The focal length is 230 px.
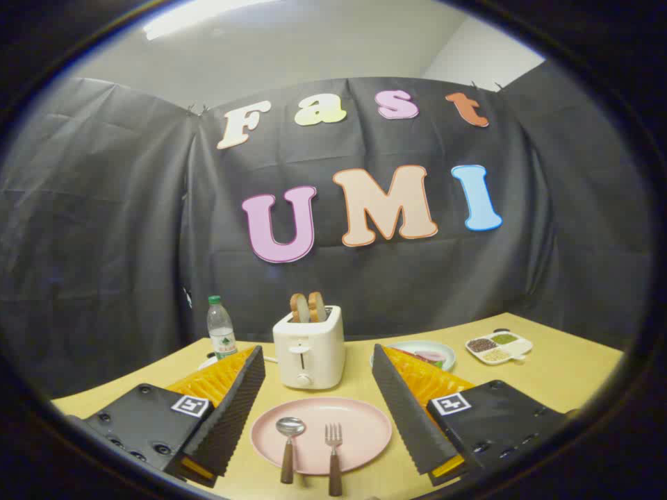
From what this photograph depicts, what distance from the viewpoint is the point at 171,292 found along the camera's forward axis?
72.5cm

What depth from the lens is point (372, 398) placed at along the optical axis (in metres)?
0.345

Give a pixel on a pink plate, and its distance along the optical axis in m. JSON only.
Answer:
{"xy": [354, 420], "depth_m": 0.272}

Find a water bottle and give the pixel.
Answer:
[219,327]

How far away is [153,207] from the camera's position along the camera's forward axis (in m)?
0.713

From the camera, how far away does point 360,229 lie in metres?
0.772

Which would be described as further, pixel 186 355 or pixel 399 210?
pixel 399 210

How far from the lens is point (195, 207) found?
32.91 inches

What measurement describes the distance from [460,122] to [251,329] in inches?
53.36

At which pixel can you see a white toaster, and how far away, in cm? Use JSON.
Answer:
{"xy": [309, 347], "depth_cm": 38.2}

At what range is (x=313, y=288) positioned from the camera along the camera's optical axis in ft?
2.555

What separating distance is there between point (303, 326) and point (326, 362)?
95 millimetres

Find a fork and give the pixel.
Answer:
(333, 441)

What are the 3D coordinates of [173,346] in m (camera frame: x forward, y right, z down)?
(0.663, -0.640, 0.439)

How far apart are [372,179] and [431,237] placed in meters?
0.315

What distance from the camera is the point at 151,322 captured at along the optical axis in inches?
24.37

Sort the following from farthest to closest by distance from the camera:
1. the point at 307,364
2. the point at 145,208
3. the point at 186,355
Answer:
1. the point at 145,208
2. the point at 186,355
3. the point at 307,364

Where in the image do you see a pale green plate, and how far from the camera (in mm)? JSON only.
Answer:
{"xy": [449, 357], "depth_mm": 429}

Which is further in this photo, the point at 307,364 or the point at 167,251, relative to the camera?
the point at 167,251

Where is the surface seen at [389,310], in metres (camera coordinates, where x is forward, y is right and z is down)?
(0.742, 0.194, 0.235)

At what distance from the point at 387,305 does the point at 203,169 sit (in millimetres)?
1025

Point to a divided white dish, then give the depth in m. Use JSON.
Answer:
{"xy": [498, 346], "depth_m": 0.410}

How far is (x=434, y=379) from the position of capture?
0.292 ft
